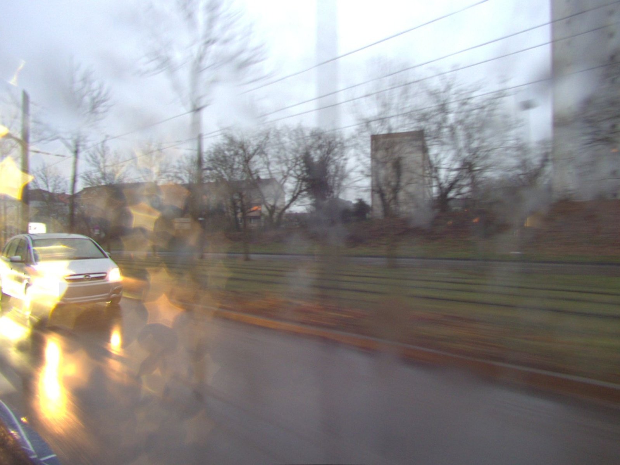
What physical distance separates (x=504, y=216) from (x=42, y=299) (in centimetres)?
2604

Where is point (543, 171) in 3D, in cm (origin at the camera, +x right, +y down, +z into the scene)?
(1565, -396, 2533)

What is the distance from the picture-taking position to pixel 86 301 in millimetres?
8624

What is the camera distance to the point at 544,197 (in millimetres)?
25817

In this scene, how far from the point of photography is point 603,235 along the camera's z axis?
66.8 feet

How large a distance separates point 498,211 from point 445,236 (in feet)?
13.6

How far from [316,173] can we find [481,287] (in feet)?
101

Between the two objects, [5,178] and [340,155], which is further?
[340,155]

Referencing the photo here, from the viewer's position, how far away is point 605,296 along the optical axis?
26.0ft

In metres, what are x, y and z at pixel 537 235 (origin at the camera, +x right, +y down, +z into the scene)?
(13.74, 0.15, 22.87)

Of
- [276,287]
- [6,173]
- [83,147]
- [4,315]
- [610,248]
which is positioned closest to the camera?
[4,315]

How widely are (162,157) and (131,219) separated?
1520 inches

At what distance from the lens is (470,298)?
7847 millimetres

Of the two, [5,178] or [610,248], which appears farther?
[5,178]

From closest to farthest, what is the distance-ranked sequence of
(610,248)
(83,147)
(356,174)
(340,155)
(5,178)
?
(83,147) < (610,248) < (5,178) < (340,155) < (356,174)

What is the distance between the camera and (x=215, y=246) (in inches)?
1693

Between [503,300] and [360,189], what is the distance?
30.8 metres

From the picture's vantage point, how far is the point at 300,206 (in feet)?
130

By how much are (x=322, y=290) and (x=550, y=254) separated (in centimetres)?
1648

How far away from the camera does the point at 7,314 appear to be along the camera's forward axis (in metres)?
7.92

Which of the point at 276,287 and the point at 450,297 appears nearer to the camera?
the point at 450,297

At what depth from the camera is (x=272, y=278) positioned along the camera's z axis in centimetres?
1292

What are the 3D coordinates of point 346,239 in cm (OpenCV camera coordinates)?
(307, 54, 3252)
